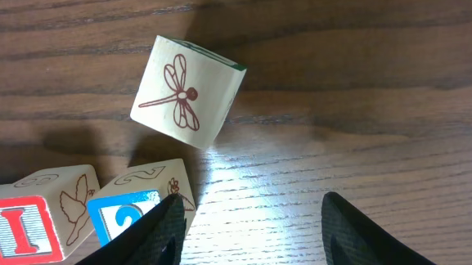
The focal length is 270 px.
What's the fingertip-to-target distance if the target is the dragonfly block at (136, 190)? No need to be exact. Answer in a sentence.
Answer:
Distance is 4 cm.
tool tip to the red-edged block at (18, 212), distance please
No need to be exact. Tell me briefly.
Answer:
About 9 cm straight-line.
